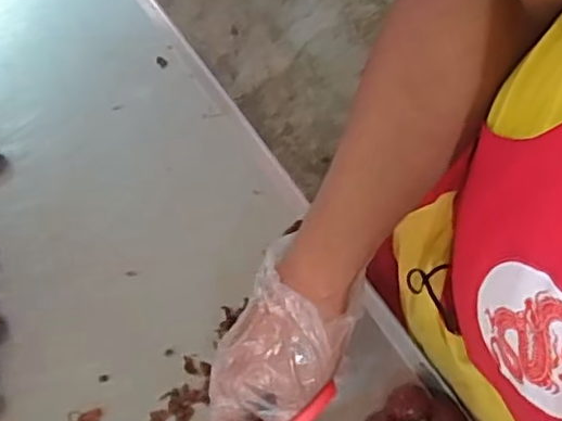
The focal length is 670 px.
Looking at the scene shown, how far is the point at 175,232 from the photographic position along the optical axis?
2.232 feet

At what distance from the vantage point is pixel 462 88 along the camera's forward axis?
439 mm

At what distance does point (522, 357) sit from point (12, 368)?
483mm

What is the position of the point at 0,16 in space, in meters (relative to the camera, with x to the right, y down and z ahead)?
(-0.304, -0.212, 0.757)

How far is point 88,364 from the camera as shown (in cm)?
65.4

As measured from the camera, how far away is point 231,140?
690 millimetres

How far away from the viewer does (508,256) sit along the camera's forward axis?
0.38m

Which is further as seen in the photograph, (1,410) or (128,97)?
(128,97)

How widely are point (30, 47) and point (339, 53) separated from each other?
997mm

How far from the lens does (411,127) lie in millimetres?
441

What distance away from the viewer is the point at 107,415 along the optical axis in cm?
64.2

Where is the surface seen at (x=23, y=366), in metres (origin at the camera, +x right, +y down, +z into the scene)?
(-0.237, 0.143, 0.663)

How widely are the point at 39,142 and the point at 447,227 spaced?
0.42 m

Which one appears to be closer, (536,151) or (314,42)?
(536,151)

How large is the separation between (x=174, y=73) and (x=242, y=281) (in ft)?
0.78

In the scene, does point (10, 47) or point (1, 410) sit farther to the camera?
point (10, 47)

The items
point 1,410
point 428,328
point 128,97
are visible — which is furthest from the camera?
point 128,97

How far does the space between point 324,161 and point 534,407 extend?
118.8 cm

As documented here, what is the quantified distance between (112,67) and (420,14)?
413mm

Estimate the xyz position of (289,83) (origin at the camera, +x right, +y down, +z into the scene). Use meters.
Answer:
(0.021, -0.308, 1.619)

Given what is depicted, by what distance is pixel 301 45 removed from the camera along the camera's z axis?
5.403ft

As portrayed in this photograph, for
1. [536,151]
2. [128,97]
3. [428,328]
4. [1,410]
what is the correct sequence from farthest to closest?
[128,97] > [1,410] > [428,328] > [536,151]

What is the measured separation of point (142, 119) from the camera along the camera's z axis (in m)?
0.71
